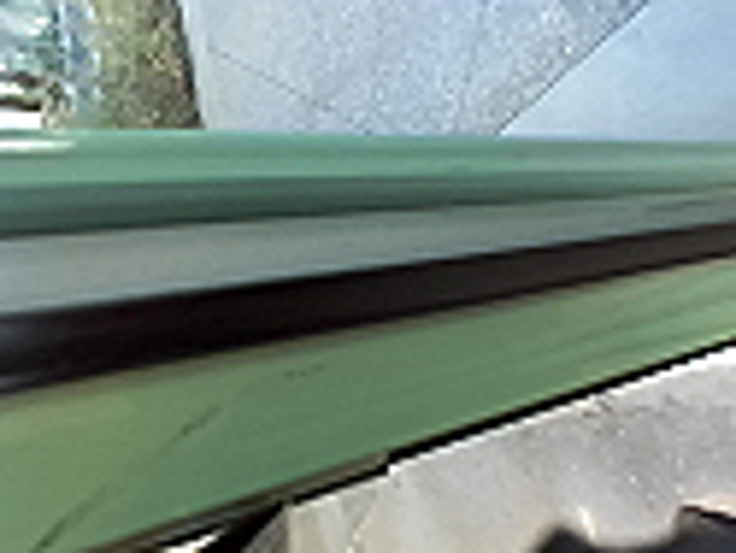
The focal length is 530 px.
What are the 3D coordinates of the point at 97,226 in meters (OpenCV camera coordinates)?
(-0.075, -0.014, 0.156)

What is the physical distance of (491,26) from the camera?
1.286m

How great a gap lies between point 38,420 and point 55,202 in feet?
0.195

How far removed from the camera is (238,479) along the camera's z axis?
15.3 cm

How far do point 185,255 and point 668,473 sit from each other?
116.5 cm

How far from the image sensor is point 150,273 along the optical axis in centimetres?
14.6

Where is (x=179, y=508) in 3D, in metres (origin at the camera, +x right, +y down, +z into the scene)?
(-0.050, 0.062, 0.146)

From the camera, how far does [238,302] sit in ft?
0.483

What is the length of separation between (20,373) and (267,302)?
5.7 centimetres

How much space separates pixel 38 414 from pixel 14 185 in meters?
0.063

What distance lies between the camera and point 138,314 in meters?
0.137

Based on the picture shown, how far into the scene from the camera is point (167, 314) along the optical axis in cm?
14.0

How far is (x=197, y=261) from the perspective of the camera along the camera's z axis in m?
0.154

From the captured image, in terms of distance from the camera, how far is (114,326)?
0.134 meters

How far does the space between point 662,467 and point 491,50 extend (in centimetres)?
103.4

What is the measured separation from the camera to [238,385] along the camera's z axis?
15.0 centimetres

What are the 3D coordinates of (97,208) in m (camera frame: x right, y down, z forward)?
(-0.076, -0.019, 0.157)

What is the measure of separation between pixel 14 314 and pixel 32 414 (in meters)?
0.023
